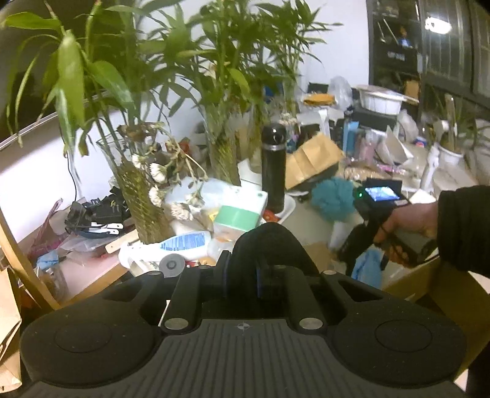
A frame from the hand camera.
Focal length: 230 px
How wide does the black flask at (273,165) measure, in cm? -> roughly 5.7 cm
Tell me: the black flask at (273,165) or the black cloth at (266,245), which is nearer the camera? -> That would be the black cloth.
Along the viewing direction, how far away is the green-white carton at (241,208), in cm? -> 49.4 cm.
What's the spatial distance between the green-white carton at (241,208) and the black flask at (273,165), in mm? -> About 131 mm, straight-line.
